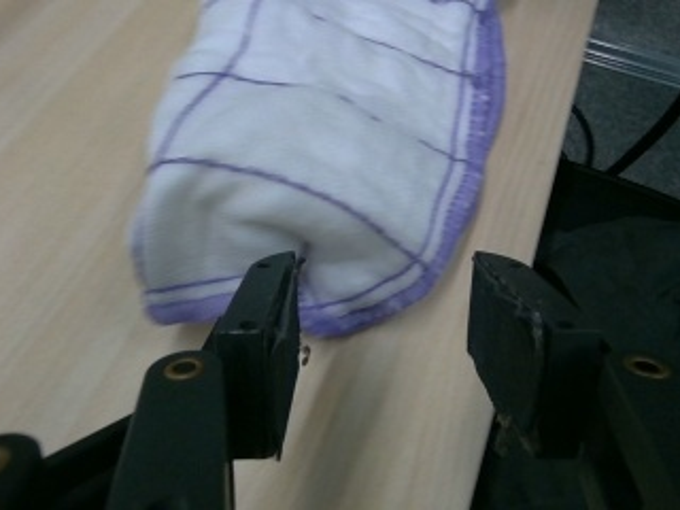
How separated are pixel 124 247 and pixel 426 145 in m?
0.11

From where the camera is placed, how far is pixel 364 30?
0.19 m

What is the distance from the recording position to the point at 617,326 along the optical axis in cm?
24.3

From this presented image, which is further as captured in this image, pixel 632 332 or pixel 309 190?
pixel 632 332

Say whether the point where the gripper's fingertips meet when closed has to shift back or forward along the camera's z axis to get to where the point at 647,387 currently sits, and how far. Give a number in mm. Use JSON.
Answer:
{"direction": "back", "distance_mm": 51}

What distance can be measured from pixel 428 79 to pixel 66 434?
0.17 metres

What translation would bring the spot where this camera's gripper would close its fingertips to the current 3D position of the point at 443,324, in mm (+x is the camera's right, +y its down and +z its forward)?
(20, 15, 31)

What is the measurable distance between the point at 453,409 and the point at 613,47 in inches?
48.96

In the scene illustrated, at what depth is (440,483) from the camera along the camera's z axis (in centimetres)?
12.3

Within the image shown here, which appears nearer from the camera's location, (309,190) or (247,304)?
(247,304)

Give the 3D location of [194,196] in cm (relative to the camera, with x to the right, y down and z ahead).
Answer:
(-4.3, -1.7, 13.6)

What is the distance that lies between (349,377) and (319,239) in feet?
0.14

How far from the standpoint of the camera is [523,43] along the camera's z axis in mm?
205

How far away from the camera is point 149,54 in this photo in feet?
0.62

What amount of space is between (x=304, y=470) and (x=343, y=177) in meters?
0.09

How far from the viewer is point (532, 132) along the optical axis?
0.594ft

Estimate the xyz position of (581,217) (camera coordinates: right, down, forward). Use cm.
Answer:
(17.8, -2.7, 33.5)

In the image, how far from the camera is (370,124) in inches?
6.44

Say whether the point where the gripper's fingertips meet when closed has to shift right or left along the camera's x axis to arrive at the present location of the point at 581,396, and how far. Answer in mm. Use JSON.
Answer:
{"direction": "right", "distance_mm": 25}

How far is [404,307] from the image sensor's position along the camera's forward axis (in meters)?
0.14

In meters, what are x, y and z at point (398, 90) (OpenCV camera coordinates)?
(0.023, -0.064, 0.177)

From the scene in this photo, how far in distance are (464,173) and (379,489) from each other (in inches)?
4.26

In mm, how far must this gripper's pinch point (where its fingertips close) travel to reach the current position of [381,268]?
35

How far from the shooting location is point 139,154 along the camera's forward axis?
16.7 centimetres

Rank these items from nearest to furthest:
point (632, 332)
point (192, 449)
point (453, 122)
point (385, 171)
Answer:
point (192, 449)
point (385, 171)
point (453, 122)
point (632, 332)

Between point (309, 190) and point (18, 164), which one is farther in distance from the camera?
point (18, 164)

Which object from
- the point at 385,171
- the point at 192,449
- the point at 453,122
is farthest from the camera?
the point at 453,122
